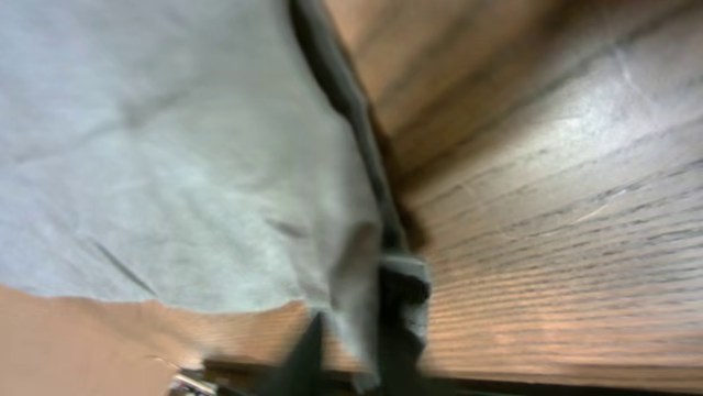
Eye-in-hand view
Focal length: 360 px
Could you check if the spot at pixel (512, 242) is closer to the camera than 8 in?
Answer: yes
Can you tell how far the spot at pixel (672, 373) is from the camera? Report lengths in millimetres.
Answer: It's 114 mm away.
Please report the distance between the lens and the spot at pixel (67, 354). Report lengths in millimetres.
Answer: Its depth is about 788 mm.
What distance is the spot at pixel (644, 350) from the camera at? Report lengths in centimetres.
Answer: 10.9 cm.
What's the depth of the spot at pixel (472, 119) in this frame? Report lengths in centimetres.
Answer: 6.9 cm, roughly.
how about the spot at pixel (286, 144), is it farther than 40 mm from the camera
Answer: yes
